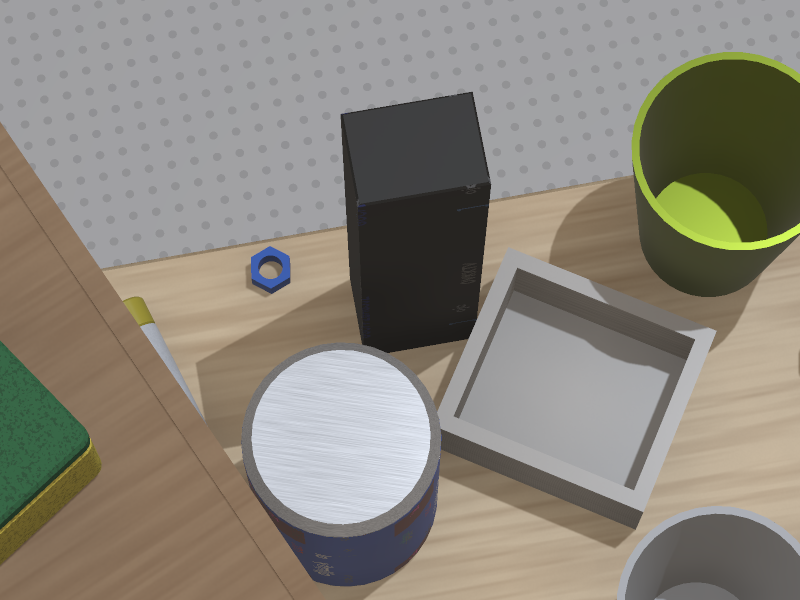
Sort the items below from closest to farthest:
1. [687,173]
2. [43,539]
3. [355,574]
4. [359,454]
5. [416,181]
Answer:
[43,539] < [416,181] < [359,454] < [355,574] < [687,173]

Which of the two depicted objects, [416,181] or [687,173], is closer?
[416,181]

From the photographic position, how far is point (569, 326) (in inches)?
43.37

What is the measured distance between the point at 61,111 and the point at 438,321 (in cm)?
76.4

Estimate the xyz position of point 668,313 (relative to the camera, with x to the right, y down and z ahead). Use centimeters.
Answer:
(10.8, 0.5, 107.0)

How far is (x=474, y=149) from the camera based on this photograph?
0.916 m

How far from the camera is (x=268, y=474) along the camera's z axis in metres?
0.974

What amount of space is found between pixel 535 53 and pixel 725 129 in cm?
71.9

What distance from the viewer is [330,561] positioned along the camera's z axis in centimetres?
101.9

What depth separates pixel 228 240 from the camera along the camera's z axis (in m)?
1.755

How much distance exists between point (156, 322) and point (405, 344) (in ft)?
0.343

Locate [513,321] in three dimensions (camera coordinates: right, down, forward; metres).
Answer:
(0.047, 0.009, 1.102)

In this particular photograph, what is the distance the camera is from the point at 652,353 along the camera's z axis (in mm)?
1098

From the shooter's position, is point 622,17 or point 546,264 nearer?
point 546,264

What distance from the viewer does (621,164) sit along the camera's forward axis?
5.808ft

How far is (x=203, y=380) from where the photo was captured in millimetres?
1098

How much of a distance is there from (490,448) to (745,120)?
168 millimetres
